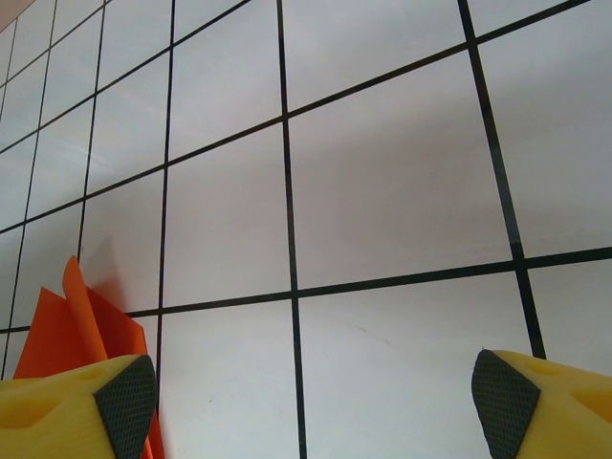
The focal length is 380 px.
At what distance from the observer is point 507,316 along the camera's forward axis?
0.139 m

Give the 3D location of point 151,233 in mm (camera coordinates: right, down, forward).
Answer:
(-105, 0, 256)

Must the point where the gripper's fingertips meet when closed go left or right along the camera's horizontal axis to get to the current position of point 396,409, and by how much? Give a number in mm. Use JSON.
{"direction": "right", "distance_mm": 35}

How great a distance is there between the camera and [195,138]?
252 mm

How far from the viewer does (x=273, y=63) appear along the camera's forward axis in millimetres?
228

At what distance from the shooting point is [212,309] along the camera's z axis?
21.4 centimetres

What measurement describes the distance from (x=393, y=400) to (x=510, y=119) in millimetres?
124

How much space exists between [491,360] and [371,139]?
12.5 cm

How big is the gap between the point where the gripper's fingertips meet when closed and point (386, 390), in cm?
7.7

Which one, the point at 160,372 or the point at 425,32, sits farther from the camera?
the point at 160,372

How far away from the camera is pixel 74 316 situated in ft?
0.856

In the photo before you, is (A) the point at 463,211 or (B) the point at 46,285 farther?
(B) the point at 46,285

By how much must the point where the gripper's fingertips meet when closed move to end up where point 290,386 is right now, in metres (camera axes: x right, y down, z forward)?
(-0.009, 0.039, 0.086)

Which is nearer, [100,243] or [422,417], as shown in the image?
[422,417]

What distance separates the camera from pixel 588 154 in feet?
0.447

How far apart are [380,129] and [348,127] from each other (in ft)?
0.057

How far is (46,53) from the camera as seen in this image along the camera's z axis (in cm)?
41.4

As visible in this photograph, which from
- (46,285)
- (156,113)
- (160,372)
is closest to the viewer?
(160,372)

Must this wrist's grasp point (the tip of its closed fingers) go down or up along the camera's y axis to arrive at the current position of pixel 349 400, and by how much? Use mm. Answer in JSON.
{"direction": "down", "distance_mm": 38}

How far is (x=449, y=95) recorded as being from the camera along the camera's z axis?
16.8 cm

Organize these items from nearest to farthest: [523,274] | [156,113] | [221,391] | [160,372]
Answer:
[523,274]
[221,391]
[160,372]
[156,113]

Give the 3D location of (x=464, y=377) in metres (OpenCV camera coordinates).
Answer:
(0.060, 0.055, 0.143)

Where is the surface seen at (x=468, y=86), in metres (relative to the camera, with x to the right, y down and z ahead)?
(0.071, -0.064, 0.164)

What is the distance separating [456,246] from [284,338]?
0.301ft

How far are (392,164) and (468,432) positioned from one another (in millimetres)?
113

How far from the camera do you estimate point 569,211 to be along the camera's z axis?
136mm

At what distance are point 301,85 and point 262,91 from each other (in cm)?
2.9
